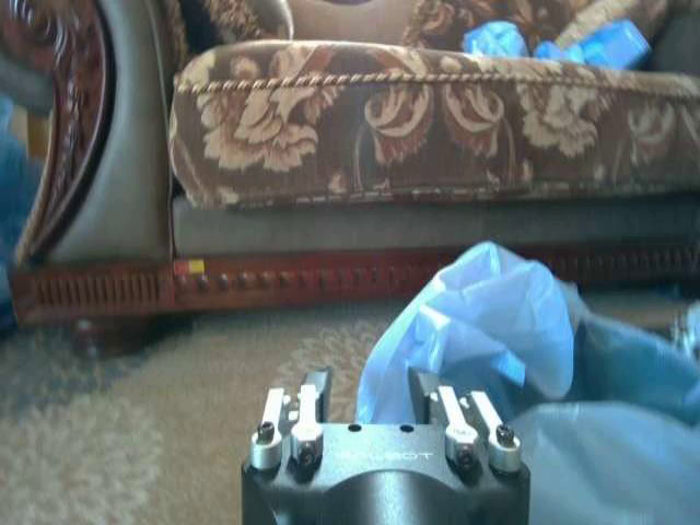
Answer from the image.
i need the depth for point (501,443)
In centimeters, please. Answer in a sentence.
The distance between the lens and point (501,443) is 12.1 cm.

how far apart point (523,85) and point (359,170)
In centimeters, please. Answer in a sentence.
From point (523,85) to point (359,170) it is 36.4 cm.

What's the depth to point (523,85)? In centimeters, please. Answer in a sentence.
Relative to the camera, point (523,85) sits at a depth of 71.2 cm.

Estimate the camera's range to point (453,50). In centimeters, please. Answer in a sentence.
Along the camera's viewing axis, point (453,50) is 124.7 cm out.

How much extra distance from the camera does point (581,83) have compared with point (18,423)? In centimeters, please. Answer in a sentence.
The depth gap between point (18,423) and the farther point (581,83) is 17.8 cm.

What's the depth of point (207,371) in this frame? In centimeters, please. Answer in a sentence.
Relative to the camera, point (207,371) sits at a depth of 70.3 cm.

Work out how far point (18,423) is from point (581,83). In centimeters, please. Answer in a sentence.
As the crow flies, point (18,423) to point (581,83) is 114.4 cm.

Q: distance between point (453,50) and point (501,443)? In centimeters, please. Answer in a sentence.
Taking depth into account, point (453,50) and point (501,443) are 131.4 cm apart.

